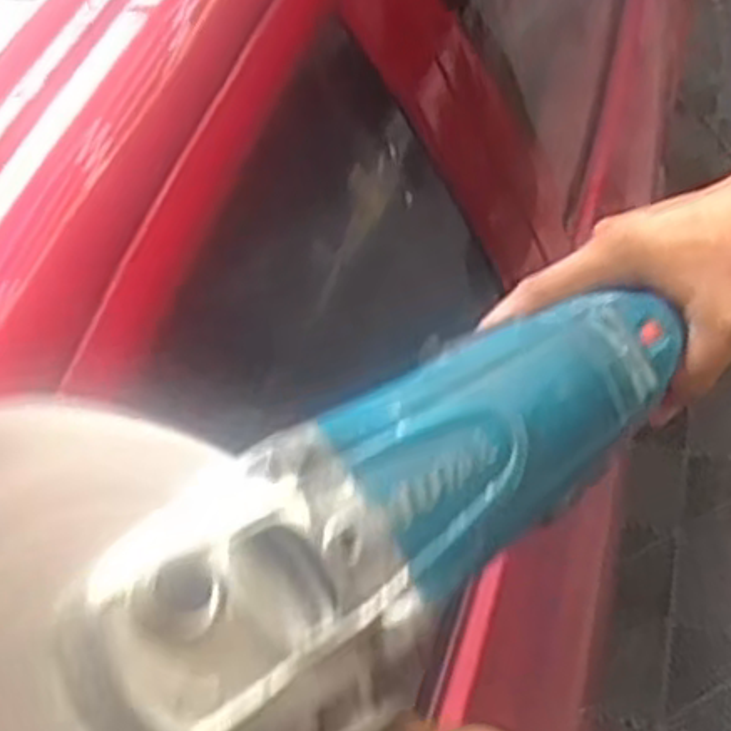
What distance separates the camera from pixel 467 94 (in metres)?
1.921

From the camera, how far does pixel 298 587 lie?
15.28 inches

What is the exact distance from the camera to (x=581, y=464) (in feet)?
1.572

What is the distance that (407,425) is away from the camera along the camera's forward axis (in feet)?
1.416

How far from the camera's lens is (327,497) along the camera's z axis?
0.392m

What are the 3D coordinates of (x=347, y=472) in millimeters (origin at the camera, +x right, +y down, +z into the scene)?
(-7, 38, 401)

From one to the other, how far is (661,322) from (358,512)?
203 mm

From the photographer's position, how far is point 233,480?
0.405 m

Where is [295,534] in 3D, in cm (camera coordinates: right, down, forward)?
(-2.4, 5.7, 38.6)

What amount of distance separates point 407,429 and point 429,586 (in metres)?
0.061

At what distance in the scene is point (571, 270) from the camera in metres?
0.545

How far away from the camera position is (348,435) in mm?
417

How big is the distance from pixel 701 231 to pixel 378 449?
0.214m

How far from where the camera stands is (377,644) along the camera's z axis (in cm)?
38.9

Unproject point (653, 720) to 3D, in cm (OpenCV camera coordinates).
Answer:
(47.0, 58.2, 189.7)

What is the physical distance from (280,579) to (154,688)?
0.054 m
